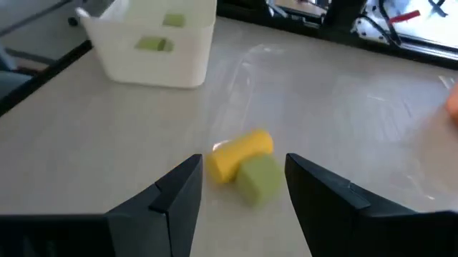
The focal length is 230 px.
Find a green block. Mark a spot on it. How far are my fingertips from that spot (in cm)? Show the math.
Where the fingertips would meet: pixel (249, 165), depth ≈ 10.9 cm
Green block: pixel (260, 174), depth ≈ 18.8 cm
Ahead = object depth - fingertip depth = 18.8 - 10.9 = 7.9 cm
Right of the fingertips ≈ 1.6 cm
Down from the fingertips ≈ 2.1 cm
Total distance = sqrt(ahead^2 + right^2 + down^2) = sqrt(7.9^2 + 1.6^2 + 2.1^2) = 8.3 cm
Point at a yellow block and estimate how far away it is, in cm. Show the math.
Position in the image: (253, 145)
Edge pixels: (210, 174), (268, 133)
Apparent span = sqrt((268 - 210)^2 + (174 - 133)^2) = 71 px
True span ≈ 6.6 cm
Distance from the camera = focal length * true span / apparent span = 230 * 6.6 / 71 = 21.4 cm
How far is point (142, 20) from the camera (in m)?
0.377
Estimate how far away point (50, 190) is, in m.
0.189
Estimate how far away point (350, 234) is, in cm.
6.3
